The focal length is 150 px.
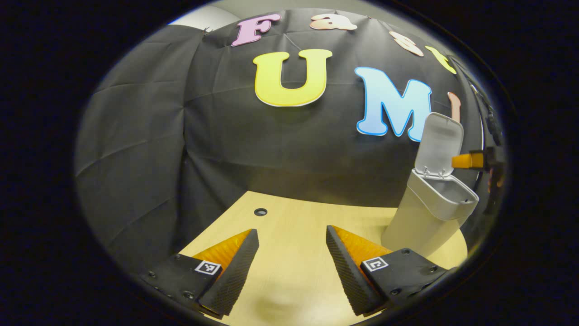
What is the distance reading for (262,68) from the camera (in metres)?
0.496

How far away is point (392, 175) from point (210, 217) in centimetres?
110.8

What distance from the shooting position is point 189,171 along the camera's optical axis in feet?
2.547

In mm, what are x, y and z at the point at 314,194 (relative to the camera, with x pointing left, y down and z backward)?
(-109, 133, -623)

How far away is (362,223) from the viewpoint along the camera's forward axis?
1.611ft

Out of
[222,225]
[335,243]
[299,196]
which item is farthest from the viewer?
[299,196]

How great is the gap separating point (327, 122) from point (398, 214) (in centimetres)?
45.2

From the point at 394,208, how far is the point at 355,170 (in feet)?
1.106

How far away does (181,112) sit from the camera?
63.2cm

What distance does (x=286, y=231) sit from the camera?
46.1 cm

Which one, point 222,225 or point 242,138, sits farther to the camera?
point 242,138

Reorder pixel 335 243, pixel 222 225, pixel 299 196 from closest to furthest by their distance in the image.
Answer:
pixel 335 243, pixel 222 225, pixel 299 196

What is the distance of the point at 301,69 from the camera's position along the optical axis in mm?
475

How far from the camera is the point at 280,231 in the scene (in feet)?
1.513

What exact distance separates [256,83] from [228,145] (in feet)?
1.161

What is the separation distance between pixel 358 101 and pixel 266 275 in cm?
72.4

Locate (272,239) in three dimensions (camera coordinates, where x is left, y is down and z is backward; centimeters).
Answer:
(5.7, 26.8, -41.8)

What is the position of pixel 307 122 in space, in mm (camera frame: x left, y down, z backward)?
(-70, -202, -539)

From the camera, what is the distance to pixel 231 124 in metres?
0.616

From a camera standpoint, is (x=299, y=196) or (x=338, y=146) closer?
(x=338, y=146)

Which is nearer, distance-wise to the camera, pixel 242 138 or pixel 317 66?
pixel 317 66

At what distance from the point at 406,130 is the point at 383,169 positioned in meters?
0.209

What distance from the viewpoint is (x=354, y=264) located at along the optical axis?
67 mm
